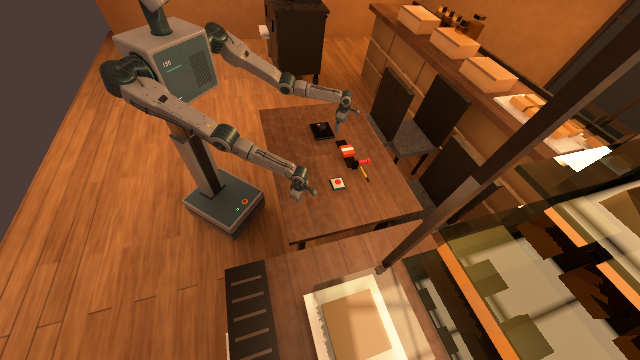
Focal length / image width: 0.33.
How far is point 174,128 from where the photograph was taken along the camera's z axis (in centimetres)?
133.9

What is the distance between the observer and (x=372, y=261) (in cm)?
115.6

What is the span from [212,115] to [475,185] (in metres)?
3.050

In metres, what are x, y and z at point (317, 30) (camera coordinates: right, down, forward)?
(-0.032, -1.924, 2.932)

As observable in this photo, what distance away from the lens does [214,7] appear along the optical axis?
148.12 inches

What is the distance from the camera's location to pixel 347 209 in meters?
1.412

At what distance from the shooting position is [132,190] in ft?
7.129

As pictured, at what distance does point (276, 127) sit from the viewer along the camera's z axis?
5.864 feet

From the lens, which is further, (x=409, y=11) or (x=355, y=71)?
(x=355, y=71)

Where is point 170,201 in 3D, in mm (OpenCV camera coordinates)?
(-1409, 203, 2146)

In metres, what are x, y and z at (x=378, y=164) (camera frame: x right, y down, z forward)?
(0.428, -0.113, 1.666)

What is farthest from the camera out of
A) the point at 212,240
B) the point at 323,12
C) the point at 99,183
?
the point at 323,12

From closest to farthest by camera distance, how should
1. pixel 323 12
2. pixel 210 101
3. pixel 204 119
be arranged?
pixel 204 119
pixel 323 12
pixel 210 101

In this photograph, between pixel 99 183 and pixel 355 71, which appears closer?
pixel 99 183

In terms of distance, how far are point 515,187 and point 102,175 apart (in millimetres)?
3734

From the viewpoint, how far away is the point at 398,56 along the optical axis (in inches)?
114.03

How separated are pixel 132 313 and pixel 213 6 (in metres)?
4.380

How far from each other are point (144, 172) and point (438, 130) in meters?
2.945

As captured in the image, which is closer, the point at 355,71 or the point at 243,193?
the point at 243,193

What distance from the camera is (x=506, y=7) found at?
3.253 metres

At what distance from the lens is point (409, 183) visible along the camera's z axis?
1.957m

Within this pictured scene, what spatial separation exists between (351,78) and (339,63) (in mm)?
500

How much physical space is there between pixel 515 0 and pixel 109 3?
581.6 centimetres
